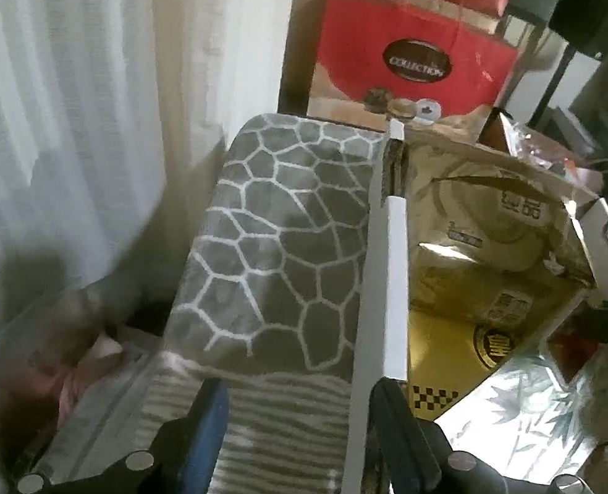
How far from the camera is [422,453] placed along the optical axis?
75 mm

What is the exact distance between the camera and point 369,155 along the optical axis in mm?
296

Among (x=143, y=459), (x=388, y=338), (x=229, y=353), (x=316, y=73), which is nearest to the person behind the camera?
(x=143, y=459)

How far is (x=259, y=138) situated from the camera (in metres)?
0.286

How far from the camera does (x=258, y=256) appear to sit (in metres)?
0.216

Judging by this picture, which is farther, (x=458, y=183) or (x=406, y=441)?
(x=458, y=183)

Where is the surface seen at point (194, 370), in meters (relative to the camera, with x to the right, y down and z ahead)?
(-0.052, 0.057, 0.168)

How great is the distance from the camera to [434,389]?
7.24 inches

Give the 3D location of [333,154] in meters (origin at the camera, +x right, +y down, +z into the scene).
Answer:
(0.023, -0.072, 0.289)

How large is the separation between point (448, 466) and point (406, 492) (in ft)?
0.038

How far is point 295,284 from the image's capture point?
208mm

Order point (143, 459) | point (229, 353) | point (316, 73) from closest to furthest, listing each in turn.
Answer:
point (143, 459) < point (229, 353) < point (316, 73)

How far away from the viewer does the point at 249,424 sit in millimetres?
156

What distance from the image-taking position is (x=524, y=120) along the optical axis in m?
0.859

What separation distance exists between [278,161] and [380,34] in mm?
400

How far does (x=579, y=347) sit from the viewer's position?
169 mm

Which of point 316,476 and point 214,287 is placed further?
point 214,287

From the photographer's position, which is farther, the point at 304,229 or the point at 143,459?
the point at 304,229

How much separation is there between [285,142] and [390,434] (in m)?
0.241

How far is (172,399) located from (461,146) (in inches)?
7.76

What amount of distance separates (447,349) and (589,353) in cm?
8.9

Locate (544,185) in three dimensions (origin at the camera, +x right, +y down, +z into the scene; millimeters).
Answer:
(141, -41, 190)

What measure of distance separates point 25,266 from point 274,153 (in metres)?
0.231
